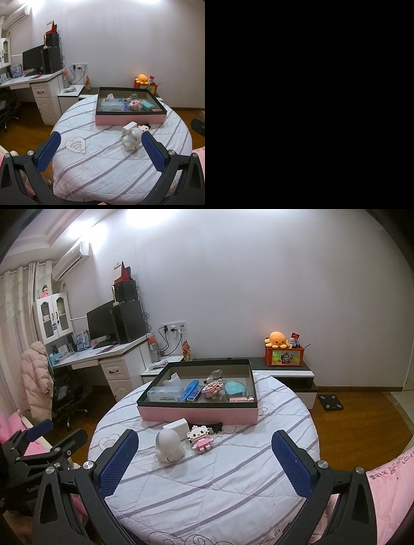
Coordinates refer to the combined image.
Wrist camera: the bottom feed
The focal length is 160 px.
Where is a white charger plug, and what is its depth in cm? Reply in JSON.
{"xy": [178, 426], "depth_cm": 31.0}
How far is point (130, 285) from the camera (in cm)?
114.4
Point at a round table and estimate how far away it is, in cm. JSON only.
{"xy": [232, 480], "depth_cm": 22.3}
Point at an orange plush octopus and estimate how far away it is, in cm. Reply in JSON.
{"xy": [277, 338], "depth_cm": 113.2}
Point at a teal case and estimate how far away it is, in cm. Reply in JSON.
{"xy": [234, 388], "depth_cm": 39.5}
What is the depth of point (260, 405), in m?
0.377
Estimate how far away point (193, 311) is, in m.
1.352
